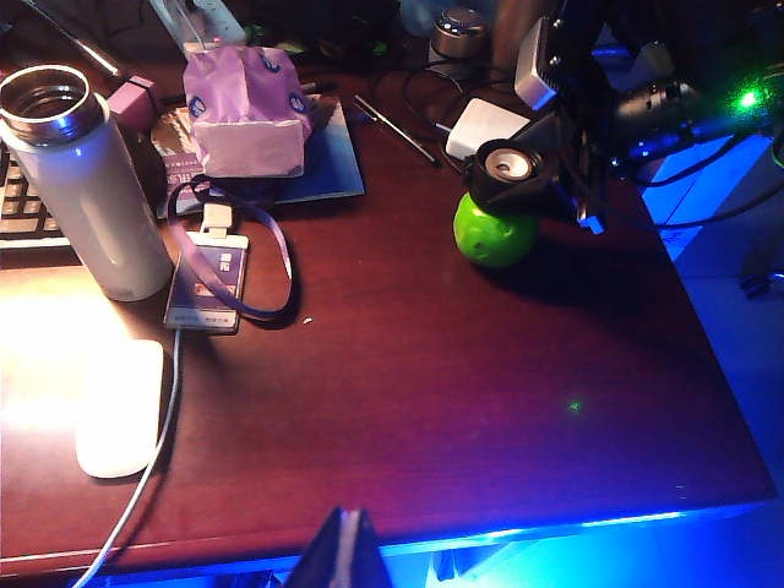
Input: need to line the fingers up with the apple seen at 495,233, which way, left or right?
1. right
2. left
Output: 1
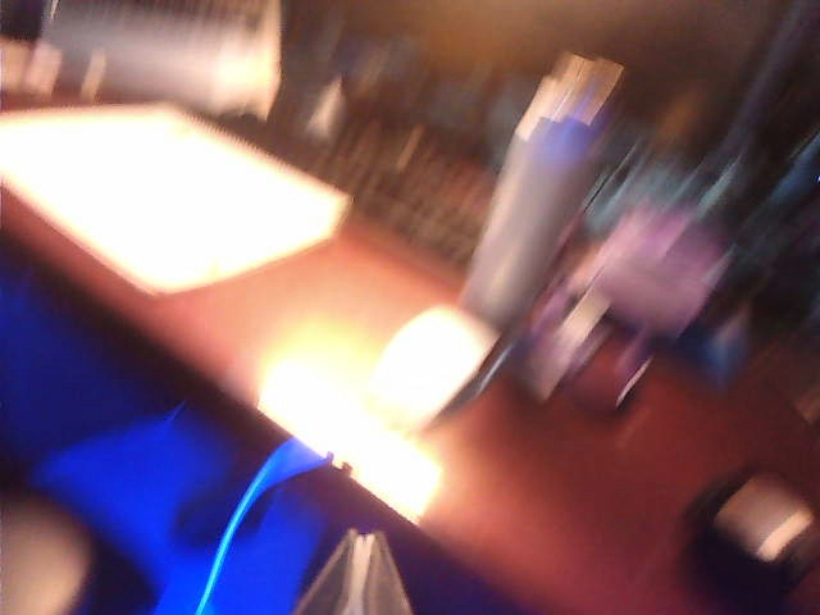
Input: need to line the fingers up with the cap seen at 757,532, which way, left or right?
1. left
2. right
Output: 2
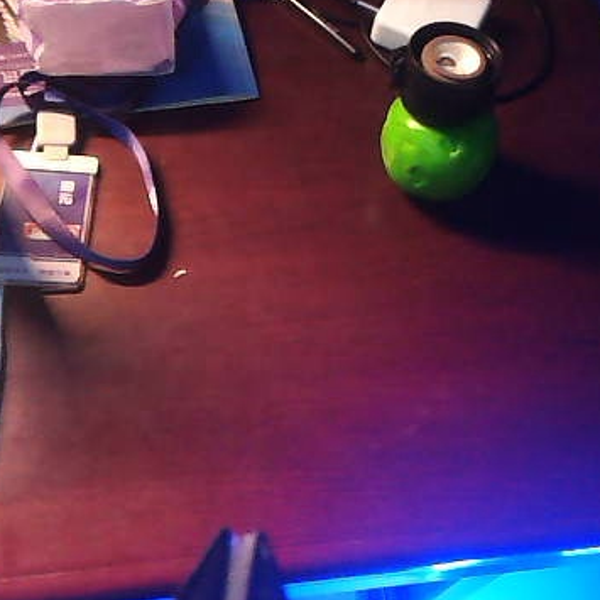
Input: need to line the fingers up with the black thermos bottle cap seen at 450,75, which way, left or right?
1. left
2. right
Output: 2
